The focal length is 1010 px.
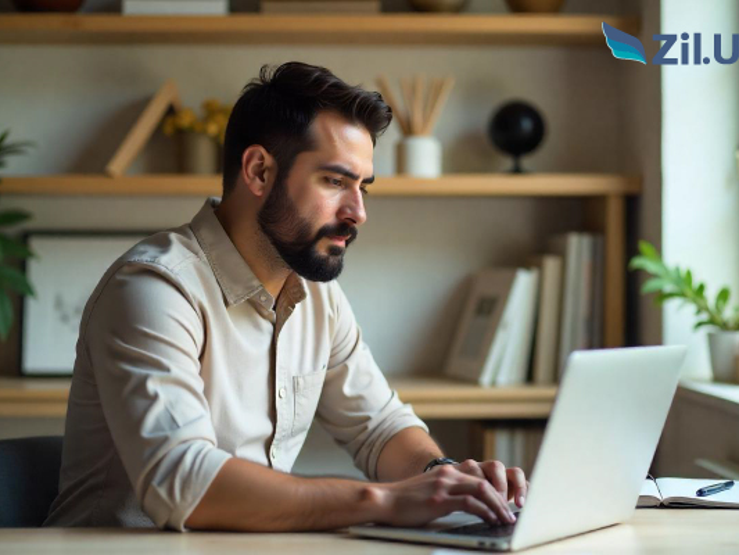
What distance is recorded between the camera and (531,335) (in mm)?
2781

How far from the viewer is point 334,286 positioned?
1966 millimetres

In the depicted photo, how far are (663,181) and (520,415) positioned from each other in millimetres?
709

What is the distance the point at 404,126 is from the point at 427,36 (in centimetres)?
26

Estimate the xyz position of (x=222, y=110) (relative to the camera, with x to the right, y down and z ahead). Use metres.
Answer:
(-0.40, -0.46, 2.77)

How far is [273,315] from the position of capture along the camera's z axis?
1751 mm

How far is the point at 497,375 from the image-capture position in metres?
2.73

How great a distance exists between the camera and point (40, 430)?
2.88 meters

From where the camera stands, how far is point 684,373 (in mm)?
2570

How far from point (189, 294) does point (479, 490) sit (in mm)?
555

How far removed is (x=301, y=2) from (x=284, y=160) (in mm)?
1139

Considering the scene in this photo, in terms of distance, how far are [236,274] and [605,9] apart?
1749 millimetres

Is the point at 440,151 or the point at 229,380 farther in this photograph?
the point at 440,151

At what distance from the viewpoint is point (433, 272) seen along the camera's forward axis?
2976 millimetres

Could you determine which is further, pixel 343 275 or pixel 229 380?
pixel 343 275

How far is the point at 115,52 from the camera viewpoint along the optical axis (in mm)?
2903

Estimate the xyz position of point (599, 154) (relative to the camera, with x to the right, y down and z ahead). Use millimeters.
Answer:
(683, -364, 2986)

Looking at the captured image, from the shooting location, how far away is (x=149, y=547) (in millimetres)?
1246

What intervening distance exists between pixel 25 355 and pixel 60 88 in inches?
30.5

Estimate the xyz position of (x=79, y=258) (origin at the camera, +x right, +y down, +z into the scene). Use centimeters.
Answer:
(-83, -5, 288)
